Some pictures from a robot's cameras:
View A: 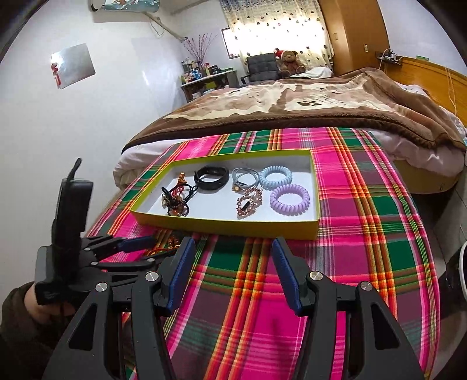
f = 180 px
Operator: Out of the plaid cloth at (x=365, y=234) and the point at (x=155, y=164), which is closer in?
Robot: The plaid cloth at (x=365, y=234)
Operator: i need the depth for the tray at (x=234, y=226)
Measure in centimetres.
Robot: 19.9cm
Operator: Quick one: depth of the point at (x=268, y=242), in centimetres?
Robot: 19.8cm
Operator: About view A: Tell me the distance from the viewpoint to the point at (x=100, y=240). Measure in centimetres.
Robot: 18.7cm
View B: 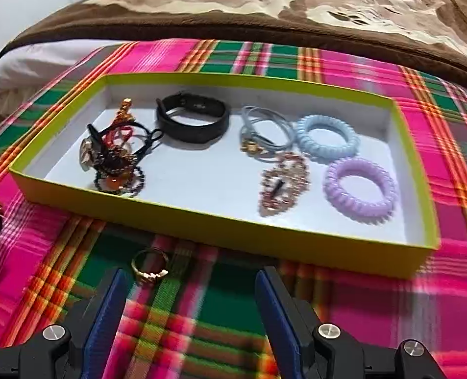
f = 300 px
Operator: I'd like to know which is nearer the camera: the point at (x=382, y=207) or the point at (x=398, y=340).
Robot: The point at (x=398, y=340)
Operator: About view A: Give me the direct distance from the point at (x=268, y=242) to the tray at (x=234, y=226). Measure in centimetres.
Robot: 4.4cm
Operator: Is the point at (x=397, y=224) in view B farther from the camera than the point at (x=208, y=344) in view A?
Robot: Yes
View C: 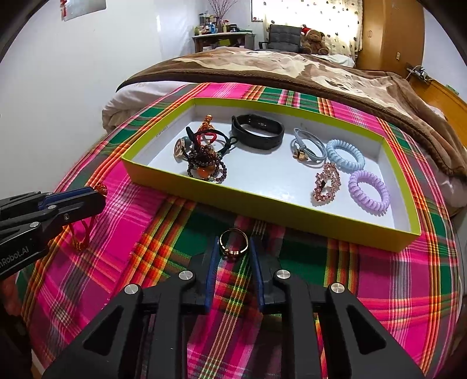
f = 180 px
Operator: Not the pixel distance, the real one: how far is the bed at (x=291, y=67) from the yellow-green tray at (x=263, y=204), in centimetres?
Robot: 100.8cm
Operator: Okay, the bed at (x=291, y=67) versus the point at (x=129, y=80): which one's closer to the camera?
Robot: The point at (x=129, y=80)
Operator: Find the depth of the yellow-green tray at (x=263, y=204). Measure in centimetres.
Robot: 11.7cm
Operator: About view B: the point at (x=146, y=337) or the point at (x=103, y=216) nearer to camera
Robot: The point at (x=146, y=337)
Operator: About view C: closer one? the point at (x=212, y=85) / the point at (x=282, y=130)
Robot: The point at (x=282, y=130)
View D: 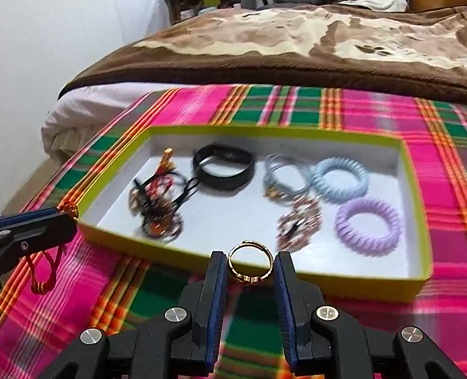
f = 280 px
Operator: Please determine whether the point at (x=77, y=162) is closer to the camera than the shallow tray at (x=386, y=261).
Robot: No
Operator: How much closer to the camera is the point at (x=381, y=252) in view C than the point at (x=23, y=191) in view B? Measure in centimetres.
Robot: 7.5cm
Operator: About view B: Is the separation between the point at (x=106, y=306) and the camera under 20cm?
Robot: Yes
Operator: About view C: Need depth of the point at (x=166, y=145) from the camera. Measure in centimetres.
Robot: 20.6cm
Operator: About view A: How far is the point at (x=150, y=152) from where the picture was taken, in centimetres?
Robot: 68.7cm
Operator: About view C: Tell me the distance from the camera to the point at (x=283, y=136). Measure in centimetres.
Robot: 19.7cm
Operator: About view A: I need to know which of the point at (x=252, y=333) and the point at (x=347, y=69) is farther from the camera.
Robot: The point at (x=347, y=69)
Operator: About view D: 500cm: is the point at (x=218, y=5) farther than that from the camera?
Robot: No
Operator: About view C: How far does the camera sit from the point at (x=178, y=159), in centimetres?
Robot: 18.6cm
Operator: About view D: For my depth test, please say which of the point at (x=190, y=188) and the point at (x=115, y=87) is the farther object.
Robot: The point at (x=115, y=87)
